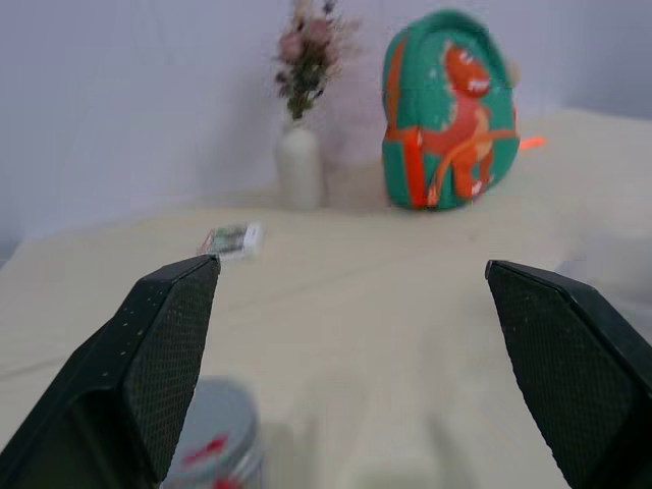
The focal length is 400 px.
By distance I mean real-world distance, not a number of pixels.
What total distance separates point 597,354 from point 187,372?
7.4 centimetres

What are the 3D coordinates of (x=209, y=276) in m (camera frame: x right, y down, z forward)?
(-0.028, 0.007, 0.096)

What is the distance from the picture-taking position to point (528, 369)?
0.275ft

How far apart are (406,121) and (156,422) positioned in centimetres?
51.8

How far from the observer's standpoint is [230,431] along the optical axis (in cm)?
18.0

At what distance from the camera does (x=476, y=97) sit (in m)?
0.52

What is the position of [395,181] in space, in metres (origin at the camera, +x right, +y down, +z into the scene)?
(0.101, -0.093, 0.583)

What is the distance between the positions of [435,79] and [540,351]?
0.50 m

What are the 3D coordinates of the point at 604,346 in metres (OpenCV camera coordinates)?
(0.045, 0.016, 0.064)

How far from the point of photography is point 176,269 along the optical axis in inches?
3.41

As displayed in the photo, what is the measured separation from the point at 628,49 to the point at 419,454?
1.01 m

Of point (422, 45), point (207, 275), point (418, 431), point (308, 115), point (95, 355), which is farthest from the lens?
point (308, 115)

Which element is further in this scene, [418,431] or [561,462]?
[418,431]

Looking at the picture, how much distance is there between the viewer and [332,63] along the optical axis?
60.0cm

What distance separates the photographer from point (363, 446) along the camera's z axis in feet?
0.88

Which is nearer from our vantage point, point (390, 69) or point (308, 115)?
point (390, 69)

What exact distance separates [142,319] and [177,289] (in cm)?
1.0

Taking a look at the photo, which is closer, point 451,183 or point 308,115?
point 451,183

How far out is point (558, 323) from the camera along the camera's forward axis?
74mm

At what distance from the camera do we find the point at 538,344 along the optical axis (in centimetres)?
8.0

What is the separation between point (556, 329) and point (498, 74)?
559mm

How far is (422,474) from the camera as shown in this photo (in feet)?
0.80

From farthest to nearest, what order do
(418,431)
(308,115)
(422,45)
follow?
1. (308,115)
2. (422,45)
3. (418,431)
